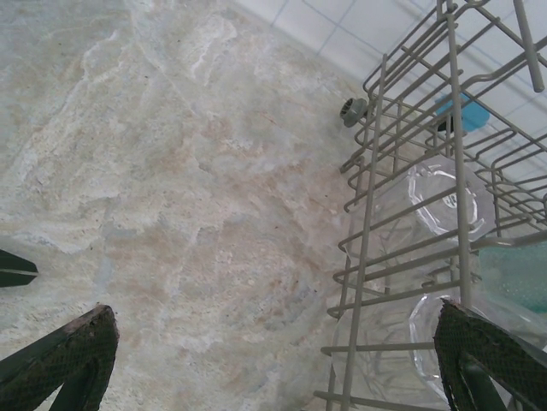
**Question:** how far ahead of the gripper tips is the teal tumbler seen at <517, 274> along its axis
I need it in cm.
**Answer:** 17.5 centimetres

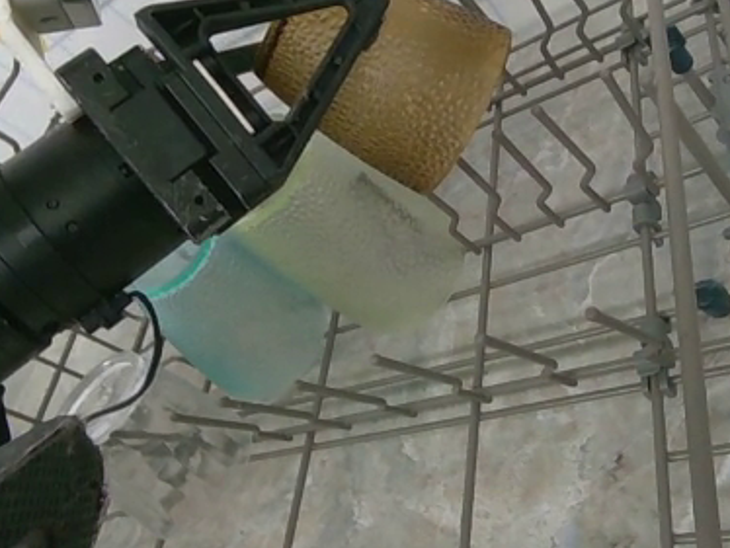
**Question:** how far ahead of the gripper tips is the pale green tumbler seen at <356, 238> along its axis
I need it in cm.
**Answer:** 22.9 centimetres

